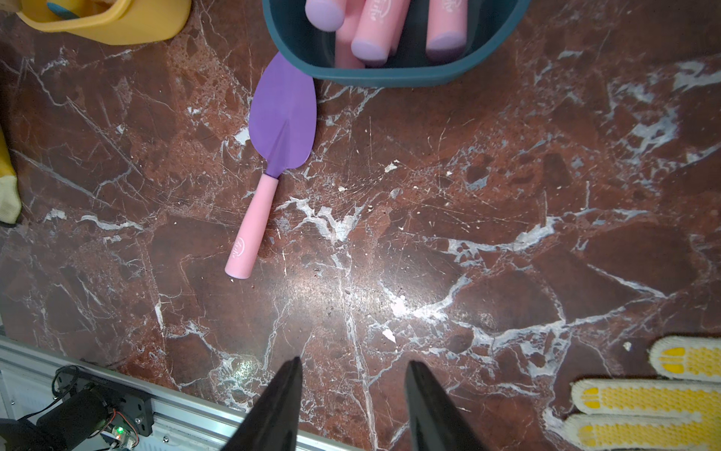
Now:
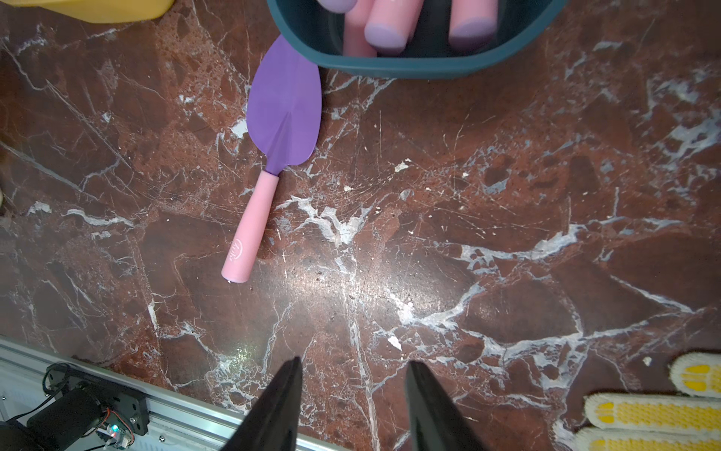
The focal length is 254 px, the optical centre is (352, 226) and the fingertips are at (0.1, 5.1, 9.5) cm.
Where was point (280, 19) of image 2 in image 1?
[277, 37]
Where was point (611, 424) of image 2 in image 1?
[598, 409]
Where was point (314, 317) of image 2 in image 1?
[312, 312]
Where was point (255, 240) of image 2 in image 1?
[256, 239]
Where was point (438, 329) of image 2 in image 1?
[429, 321]
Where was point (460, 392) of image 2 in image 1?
[453, 383]
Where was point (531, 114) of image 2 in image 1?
[506, 117]
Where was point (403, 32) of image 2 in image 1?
[384, 46]
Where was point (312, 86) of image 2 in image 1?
[308, 95]
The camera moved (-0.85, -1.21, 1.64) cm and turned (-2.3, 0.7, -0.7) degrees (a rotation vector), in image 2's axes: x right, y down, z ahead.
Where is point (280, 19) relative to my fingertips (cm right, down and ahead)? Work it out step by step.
Same point in image 1: (277, 37)
Lens distortion: small
Without the rotation = (277, 37) rotated by (2.3, -0.7, 0.7) degrees = (274, 19)
Parallax in x = 274 − 280 = -6 px, too small to triangulate
Depth ≈ 15.0 cm
Right of the camera ≈ -4.3 cm
Down from the camera ≈ -11.4 cm
Offset = (right, down, depth) − fingertips = (-4.3, -11.4, 15.0) − (0.1, 5.1, 9.5) = (-4.4, -16.5, 5.5) cm
Between the fingers? no
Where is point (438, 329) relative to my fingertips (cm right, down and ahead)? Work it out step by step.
Same point in image 1: (429, 321)
Lens distortion: small
Without the rotation = (429, 321) rotated by (2.3, -0.7, 0.7) degrees = (423, 310)
Parallax in y = 310 − 329 = -19 px
Pixels from centre = 310 − 226 = 84 px
Depth = (focal length × move down − pixels from centre × move ahead) ÷ parallax = (254 × (-1.21) − 84 × 1.64) ÷ (-19) = (-307.34 − 137.76) ÷ (-19) = -445.1 ÷ (-19) = 23.4 cm
Right of the camera ≈ 7.9 cm
Down from the camera ≈ 8.9 cm
Offset = (right, down, depth) − fingertips = (7.9, 8.9, 23.4) − (0.1, 5.1, 9.5) = (7.8, 3.8, 13.9) cm
Between the fingers? no
